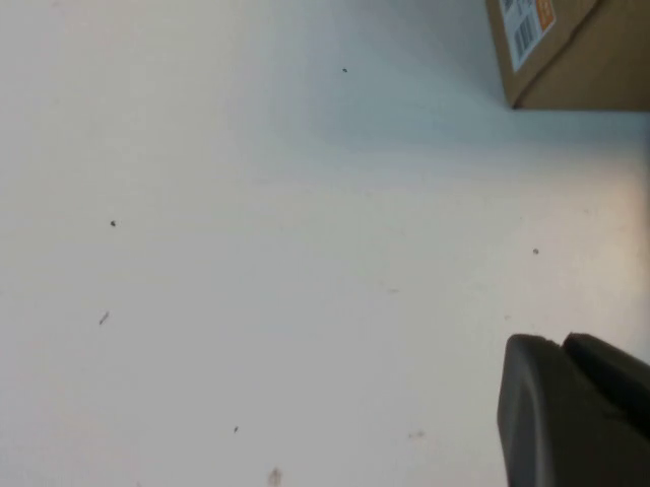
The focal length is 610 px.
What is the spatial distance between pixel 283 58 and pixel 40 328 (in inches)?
8.31

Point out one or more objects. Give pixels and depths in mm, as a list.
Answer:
- label [524,29]: 373 mm

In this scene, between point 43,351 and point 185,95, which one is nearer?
point 43,351

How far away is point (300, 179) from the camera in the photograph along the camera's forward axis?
14.14 inches

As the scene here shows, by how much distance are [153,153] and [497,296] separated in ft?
0.696

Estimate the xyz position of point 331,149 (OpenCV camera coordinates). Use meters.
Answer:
(0.006, -0.065, 0.369)

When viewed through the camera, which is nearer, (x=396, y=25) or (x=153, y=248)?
(x=153, y=248)

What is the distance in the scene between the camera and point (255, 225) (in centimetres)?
34.5

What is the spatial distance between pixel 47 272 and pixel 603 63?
1.063ft

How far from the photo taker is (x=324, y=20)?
15.68 inches

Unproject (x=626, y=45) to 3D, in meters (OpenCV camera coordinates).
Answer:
(0.165, -0.115, 0.337)

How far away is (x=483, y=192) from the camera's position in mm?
378

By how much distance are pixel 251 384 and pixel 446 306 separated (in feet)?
0.386

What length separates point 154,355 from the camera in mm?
313

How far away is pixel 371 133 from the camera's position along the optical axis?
14.86 inches

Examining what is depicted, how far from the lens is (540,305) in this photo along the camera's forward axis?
360 millimetres

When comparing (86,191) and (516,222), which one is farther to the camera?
(516,222)

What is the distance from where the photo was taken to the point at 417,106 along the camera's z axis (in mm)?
390
